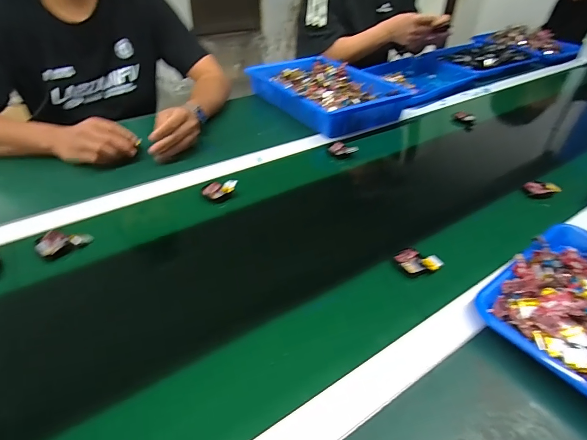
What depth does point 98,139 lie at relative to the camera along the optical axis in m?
0.605

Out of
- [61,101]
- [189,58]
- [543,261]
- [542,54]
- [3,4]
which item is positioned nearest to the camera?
[543,261]

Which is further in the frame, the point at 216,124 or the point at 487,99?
the point at 487,99

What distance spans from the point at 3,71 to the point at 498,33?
5.023 feet

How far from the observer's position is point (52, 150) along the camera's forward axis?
2.133ft

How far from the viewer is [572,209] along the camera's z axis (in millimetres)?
590

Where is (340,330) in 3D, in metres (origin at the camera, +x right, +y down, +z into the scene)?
(0.053, 0.123, 0.403)

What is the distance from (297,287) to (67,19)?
74.3 cm

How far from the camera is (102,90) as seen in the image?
33.87 inches

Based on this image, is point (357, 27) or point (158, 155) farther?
point (357, 27)

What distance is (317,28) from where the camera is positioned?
1.062 meters

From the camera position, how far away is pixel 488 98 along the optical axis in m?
1.772

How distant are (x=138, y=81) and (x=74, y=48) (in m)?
0.139

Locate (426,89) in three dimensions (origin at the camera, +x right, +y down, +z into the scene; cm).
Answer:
(37.3, -36.4, 100.5)

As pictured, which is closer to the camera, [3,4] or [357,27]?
[3,4]

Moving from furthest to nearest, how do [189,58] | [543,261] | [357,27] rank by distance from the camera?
[357,27], [189,58], [543,261]

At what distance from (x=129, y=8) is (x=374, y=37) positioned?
0.641 m

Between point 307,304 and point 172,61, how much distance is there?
0.768 metres

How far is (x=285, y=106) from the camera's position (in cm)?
83.6

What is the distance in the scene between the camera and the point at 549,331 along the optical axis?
36.8 centimetres

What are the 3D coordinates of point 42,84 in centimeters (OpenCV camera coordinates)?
(-54.5, -29.4, 78.0)

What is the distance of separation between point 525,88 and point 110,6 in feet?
5.222

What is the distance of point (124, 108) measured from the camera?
0.885 meters
